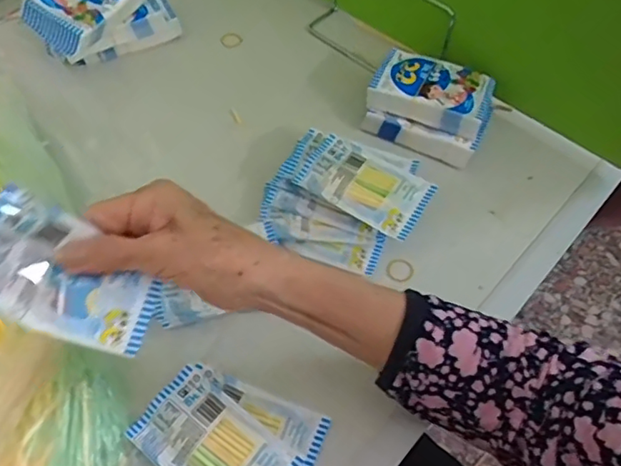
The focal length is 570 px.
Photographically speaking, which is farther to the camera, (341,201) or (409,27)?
(409,27)

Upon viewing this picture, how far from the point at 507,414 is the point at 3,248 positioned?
306 millimetres

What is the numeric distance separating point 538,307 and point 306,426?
29.24 inches

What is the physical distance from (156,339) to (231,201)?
13.4 centimetres

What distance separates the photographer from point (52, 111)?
1.699 ft

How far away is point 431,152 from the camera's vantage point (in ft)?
1.72

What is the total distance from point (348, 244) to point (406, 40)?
0.883 ft

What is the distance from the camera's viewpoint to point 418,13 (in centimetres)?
56.6

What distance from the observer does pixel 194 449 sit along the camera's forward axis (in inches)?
14.86

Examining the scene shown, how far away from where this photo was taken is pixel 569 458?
0.33 m

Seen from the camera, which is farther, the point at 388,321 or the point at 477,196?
the point at 477,196

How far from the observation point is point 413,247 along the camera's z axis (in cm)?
46.9

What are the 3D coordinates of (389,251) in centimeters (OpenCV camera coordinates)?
(6.5, 1.5, 47.3)

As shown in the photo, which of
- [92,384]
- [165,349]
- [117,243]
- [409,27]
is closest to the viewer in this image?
[117,243]

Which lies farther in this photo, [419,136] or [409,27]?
[409,27]

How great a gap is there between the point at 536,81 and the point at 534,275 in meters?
0.20

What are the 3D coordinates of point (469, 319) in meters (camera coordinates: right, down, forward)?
(0.099, 0.054, 0.354)

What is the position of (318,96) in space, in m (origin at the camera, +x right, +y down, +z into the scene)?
(0.008, -0.139, 0.579)

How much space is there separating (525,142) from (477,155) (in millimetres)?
55

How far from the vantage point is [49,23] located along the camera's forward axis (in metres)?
0.52

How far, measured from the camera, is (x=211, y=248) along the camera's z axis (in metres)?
0.32

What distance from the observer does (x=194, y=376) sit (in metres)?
0.40

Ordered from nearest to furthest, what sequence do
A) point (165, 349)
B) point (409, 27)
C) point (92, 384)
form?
point (92, 384) → point (165, 349) → point (409, 27)
